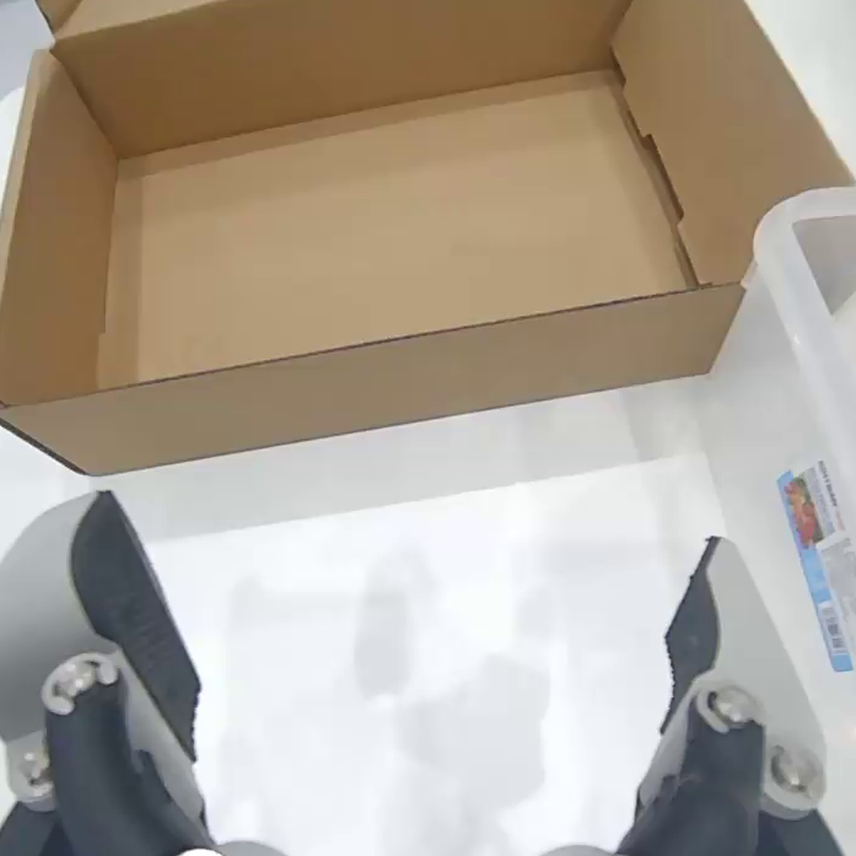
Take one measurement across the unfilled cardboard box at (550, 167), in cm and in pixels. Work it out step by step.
Actual size ≈ 31.5 cm
Edges: (11, 167), (843, 167)
Size in the image = 843 − 11 = 832 px
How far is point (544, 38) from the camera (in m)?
0.297
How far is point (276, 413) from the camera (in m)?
0.228
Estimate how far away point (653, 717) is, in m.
0.209
